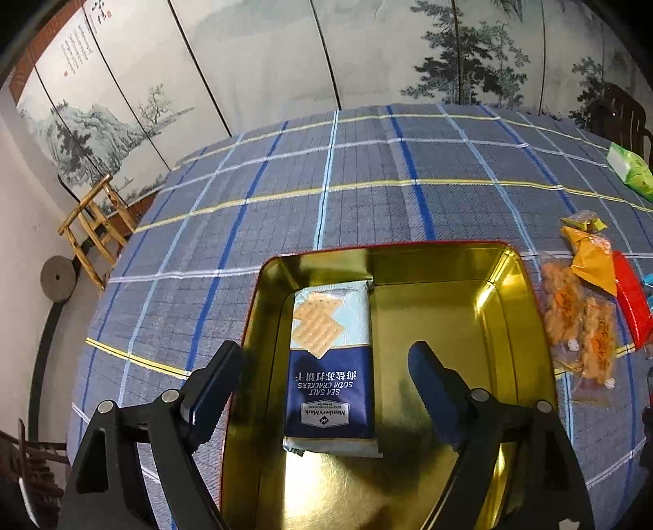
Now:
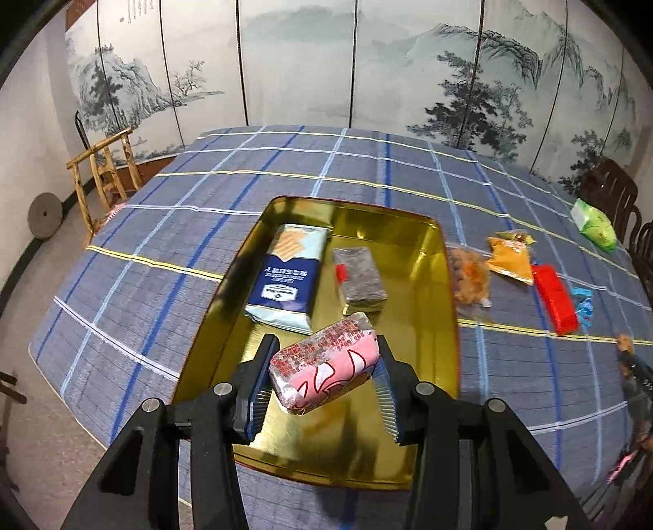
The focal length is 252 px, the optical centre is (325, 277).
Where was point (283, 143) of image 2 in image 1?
[267, 151]
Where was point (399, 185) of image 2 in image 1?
[429, 175]
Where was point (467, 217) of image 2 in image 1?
[522, 202]
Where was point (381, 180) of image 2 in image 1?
[404, 174]
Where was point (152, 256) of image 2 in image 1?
[146, 355]
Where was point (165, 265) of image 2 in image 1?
[162, 368]
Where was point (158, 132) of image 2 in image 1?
[142, 167]
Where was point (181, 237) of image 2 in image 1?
[171, 323]
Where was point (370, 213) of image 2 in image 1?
[416, 253]
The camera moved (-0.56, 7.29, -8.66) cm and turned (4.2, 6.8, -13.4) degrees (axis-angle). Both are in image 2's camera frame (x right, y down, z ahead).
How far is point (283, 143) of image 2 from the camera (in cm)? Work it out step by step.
Match in image 1: (267, 151)
Lens distortion: too large to triangulate
Depth by eye: about 46.7 cm
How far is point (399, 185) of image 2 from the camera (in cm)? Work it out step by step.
Match in image 1: (429, 175)
Lens distortion: too large to triangulate
Depth by eye: about 36.3 cm
